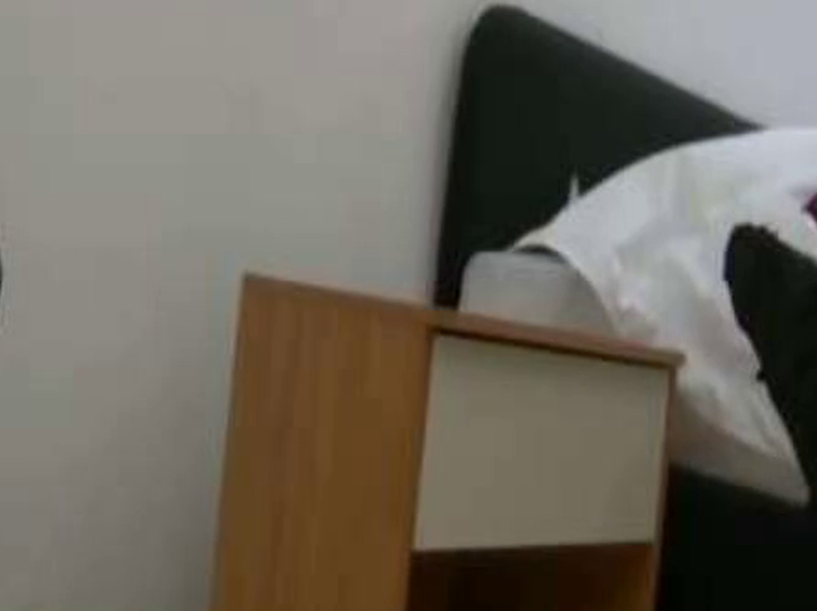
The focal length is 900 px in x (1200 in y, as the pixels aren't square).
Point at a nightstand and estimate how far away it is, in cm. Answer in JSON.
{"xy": [516, 538], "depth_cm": 86.4}
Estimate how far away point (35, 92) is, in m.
1.123
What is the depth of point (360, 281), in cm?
139.1
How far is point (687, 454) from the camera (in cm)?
104.4
